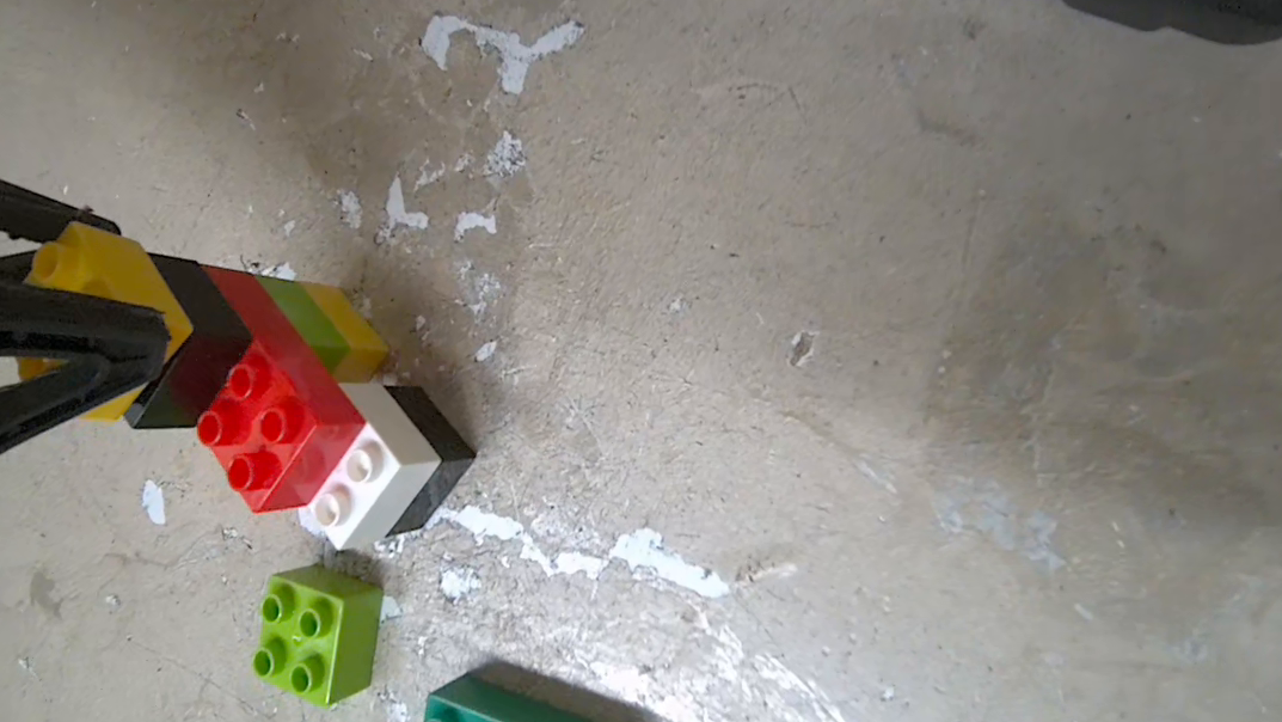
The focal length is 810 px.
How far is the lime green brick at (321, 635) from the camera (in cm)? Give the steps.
Physical size ≈ 3.8 cm
Endpoints: (261, 626), (378, 645)
Apparent size = √((378 − 261)² + (645 − 626)²) = 119 px
Distance = focal length × physical size ÷ apparent size = 810 × 3.8 ÷ 119 = 25.9 cm
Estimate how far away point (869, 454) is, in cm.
21.0
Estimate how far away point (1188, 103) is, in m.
0.19
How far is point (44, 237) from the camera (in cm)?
19.5
